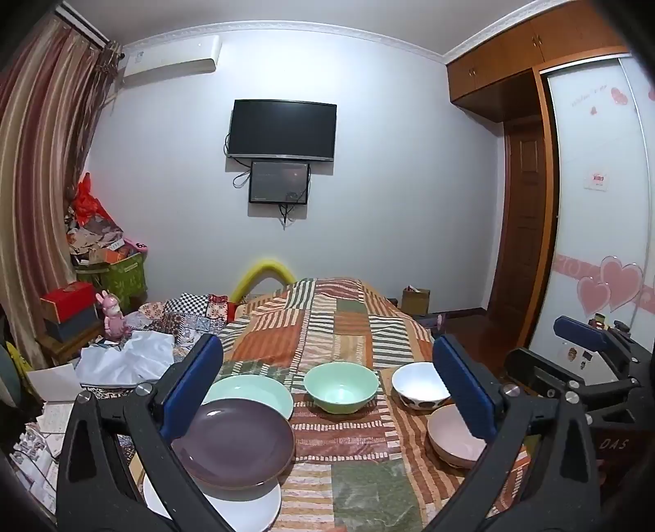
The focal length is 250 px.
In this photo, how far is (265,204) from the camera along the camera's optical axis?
1670mm

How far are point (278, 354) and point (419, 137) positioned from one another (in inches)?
75.03

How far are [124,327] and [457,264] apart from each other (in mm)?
2472

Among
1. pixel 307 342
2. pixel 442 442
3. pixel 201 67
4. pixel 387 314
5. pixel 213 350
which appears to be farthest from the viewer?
pixel 201 67

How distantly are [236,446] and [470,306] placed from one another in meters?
2.535

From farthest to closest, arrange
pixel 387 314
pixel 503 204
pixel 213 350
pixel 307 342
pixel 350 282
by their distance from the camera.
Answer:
pixel 503 204 → pixel 350 282 → pixel 387 314 → pixel 307 342 → pixel 213 350

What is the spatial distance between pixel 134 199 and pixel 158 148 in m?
0.423

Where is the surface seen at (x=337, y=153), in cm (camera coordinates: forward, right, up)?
(167.5, 6.6, 79.1)

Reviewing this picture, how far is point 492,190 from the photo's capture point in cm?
200.5

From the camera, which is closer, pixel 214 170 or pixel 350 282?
pixel 350 282

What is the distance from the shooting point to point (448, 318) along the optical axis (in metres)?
2.215

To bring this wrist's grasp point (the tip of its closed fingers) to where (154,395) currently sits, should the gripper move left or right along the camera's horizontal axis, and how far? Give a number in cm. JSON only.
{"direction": "left", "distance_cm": 5.7}

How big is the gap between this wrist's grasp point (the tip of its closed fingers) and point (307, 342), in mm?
581

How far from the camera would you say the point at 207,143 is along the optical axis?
1.482 meters

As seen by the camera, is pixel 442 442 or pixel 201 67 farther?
pixel 201 67

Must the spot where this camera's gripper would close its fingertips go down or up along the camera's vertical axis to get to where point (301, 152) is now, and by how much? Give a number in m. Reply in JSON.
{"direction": "up", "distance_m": 0.786}

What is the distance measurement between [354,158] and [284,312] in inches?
52.02

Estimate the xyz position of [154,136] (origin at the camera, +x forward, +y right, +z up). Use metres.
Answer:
(1.370, -1.300, 0.963)

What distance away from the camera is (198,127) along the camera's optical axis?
4.716ft

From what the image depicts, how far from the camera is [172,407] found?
6.1cm

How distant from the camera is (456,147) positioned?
183.3 centimetres

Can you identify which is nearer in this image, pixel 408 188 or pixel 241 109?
pixel 241 109

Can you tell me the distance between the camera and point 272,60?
140.1cm

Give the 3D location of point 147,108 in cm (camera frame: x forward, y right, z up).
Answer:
(128.9, -141.5, 122.1)

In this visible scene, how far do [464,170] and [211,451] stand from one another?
242.2 cm

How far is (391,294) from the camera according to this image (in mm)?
2019

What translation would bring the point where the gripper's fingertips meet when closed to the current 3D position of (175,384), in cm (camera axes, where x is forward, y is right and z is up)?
(-6.1, -5.3, -0.7)
